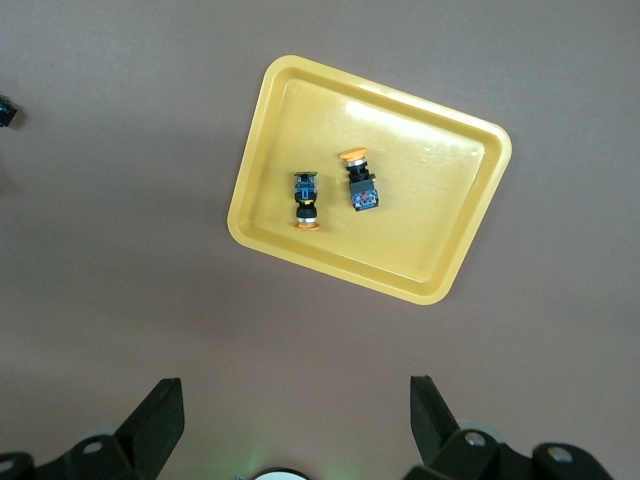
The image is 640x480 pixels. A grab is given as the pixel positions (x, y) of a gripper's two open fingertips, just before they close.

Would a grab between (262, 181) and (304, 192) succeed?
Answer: No

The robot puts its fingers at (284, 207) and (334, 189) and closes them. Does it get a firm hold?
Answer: Yes

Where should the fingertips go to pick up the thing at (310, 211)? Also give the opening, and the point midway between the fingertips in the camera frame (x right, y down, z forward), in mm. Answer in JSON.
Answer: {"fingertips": [[290, 199], [324, 199]], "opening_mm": 48, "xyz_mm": [-21, -59, 547]}

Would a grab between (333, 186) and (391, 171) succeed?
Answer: Yes

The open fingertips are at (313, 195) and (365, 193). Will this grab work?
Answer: No

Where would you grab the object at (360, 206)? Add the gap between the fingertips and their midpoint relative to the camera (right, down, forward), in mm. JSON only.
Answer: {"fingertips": [[341, 183], [382, 173]], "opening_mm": 57, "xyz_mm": [54, -87, 533]}

